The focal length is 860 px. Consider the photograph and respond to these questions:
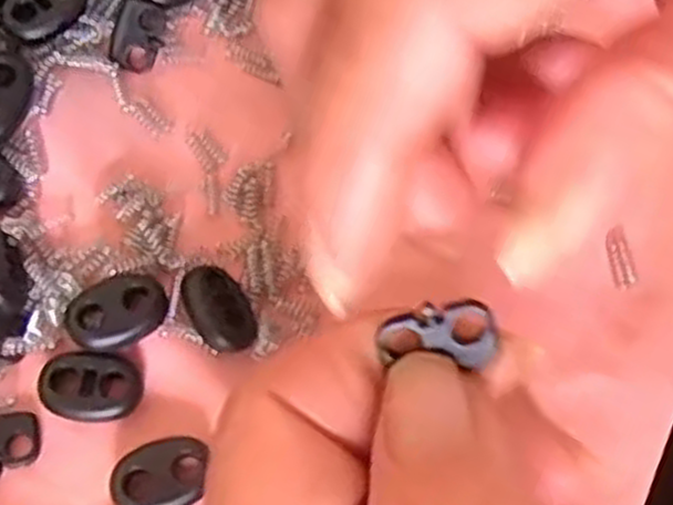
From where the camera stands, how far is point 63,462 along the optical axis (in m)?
0.18

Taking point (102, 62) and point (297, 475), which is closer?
point (297, 475)

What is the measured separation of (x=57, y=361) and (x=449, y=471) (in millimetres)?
103

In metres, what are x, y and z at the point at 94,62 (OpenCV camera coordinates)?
(-0.061, -0.048, 0.217)

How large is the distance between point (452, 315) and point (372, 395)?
18 mm

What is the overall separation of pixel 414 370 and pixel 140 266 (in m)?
0.09

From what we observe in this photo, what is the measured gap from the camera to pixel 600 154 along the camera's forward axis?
0.386 feet

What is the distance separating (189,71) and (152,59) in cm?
1.1

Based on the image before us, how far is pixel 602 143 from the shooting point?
117 mm

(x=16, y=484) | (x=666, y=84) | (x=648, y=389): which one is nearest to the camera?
(x=666, y=84)

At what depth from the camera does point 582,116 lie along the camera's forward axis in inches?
4.61

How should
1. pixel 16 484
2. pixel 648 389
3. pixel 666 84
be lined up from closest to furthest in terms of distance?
pixel 666 84 < pixel 16 484 < pixel 648 389

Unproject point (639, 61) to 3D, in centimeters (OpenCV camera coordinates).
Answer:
(4.1, -2.6, 11.7)

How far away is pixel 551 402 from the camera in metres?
0.20

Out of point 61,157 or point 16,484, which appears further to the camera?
point 61,157

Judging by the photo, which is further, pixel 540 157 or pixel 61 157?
pixel 61 157

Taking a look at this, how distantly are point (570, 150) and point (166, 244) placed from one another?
0.11 m

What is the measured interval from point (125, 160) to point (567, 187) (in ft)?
0.41

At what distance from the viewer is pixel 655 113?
0.12m

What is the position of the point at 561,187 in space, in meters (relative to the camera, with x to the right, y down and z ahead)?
(0.031, -0.009, 0.116)

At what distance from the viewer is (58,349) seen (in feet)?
0.62

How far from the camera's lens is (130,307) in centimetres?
18.9

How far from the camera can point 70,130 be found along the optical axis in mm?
211
